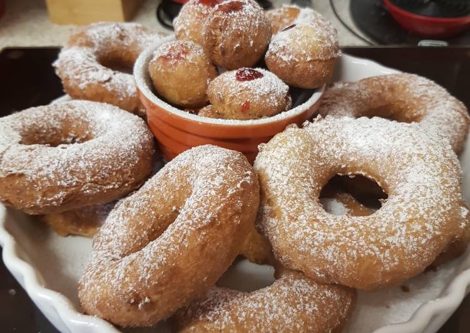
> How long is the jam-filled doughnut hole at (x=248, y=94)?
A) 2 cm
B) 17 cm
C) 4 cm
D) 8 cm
C)
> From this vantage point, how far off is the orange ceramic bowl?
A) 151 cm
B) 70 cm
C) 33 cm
C)
